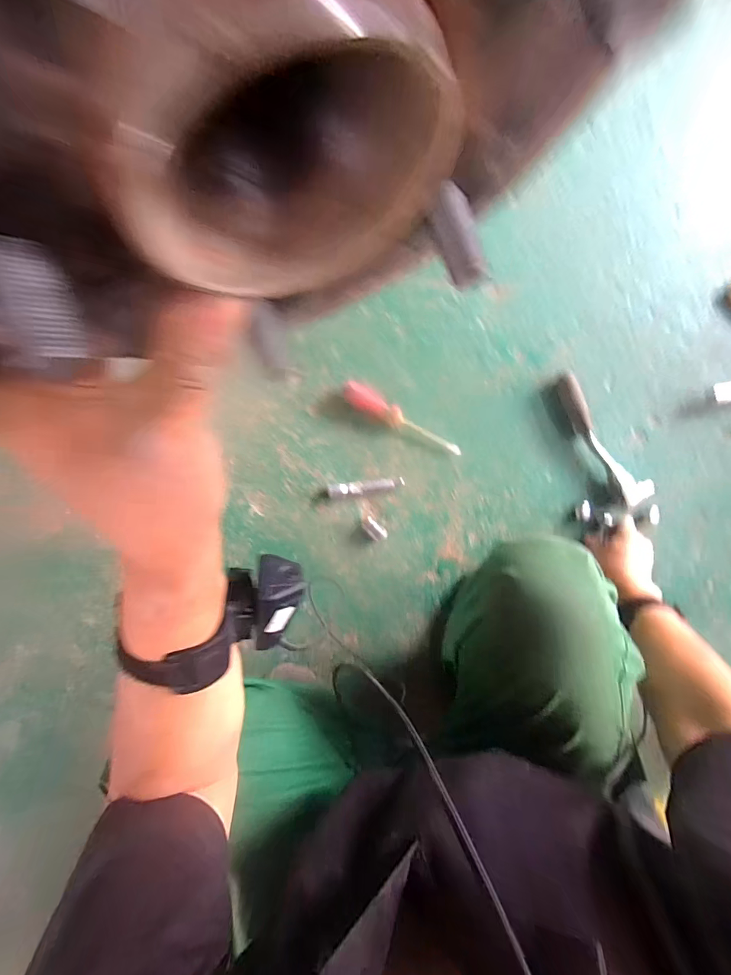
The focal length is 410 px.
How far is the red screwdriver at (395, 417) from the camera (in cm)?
67.1
